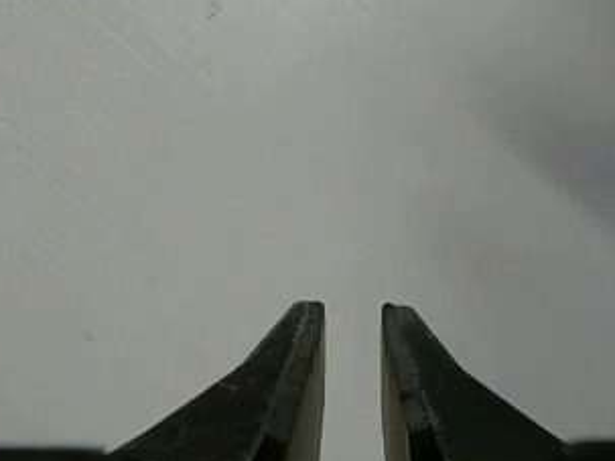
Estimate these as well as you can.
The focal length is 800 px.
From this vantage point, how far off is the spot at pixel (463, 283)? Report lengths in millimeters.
Close to 231 mm.
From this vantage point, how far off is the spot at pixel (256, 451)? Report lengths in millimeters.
Close to 80 mm.
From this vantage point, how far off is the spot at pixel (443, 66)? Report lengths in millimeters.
Close to 200 mm.
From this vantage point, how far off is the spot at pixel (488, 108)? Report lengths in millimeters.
Close to 202 mm.
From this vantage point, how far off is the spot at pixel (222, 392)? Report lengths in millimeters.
Close to 100 mm.
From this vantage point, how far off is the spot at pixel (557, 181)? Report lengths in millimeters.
Close to 207 mm.
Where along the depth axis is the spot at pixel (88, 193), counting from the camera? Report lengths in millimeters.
Close to 251 mm.
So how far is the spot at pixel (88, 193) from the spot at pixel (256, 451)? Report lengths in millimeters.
185 mm
